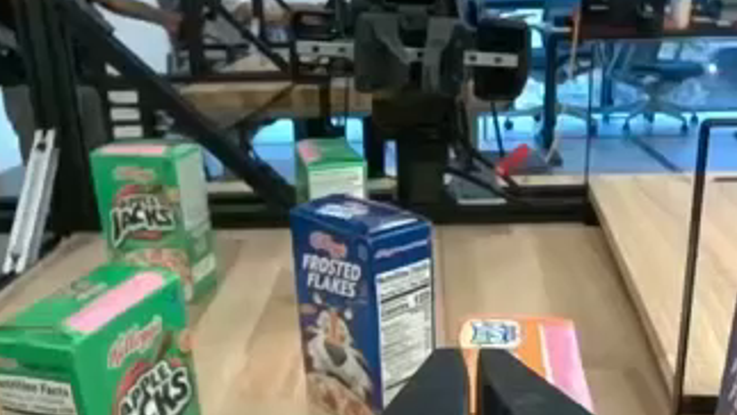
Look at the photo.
### To tow the green box located at <90, 365> closer to the centre of the photo, which side of it should the rope be tied to, right or left?
right

### Suppose a robot must pull the green box located at <90, 365>, not push it, so it ends up further off-centre in the image. Which side of the green box located at <90, 365> should the gripper hold, right or left?
left

